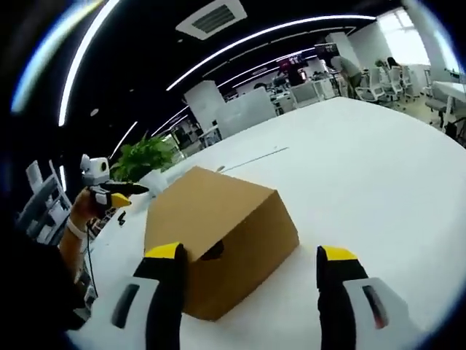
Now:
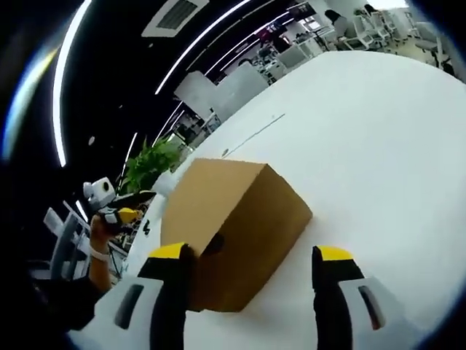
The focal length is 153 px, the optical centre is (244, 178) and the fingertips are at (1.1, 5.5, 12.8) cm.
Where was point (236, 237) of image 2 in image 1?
[235, 247]
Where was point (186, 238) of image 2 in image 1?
[181, 239]
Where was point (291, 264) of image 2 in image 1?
[274, 282]
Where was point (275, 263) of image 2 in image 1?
[259, 279]
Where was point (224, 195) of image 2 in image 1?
[230, 208]
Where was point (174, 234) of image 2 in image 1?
[164, 234]
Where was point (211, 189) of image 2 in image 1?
[214, 200]
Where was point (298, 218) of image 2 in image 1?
[288, 243]
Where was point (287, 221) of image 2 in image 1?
[280, 243]
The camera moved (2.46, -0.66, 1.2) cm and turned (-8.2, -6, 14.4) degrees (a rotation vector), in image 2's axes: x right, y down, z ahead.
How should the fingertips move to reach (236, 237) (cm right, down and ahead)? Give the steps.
In image 1: (235, 247)
Lens distortion: small
Without the rotation = (235, 247) rotated by (8.2, 6, -14.4) degrees = (265, 221)
Disparity in x = 265 - 236 = 29 px
Pixels from centre = 265 - 244 = 21 px
Depth = (focal length × move right - pixels from centre × move ahead) / disparity = (153 × 2.46 - 21 × 1.2) / 29 = (376.38 - 25.2) / 29 = 351.18 / 29 = 12.1 cm
Right of the camera ≈ -0.7 cm
Down from the camera ≈ 4.9 cm
Offset = (right, down, depth) - fingertips = (-0.7, 4.9, 12.1) - (1.1, 5.5, 12.8) = (-1.8, -0.6, -0.7) cm
Between the fingers? yes
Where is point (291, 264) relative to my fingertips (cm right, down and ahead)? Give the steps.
In image 1: (274, 282)
Lens distortion: too large to triangulate
Estimated depth ≈ 14.2 cm
Right of the camera ≈ 5.1 cm
Down from the camera ≈ 9.3 cm
Offset = (right, down, depth) - fingertips = (5.1, 9.3, 14.2) - (1.1, 5.5, 12.8) = (4.0, 3.8, 1.4) cm
Between the fingers? no
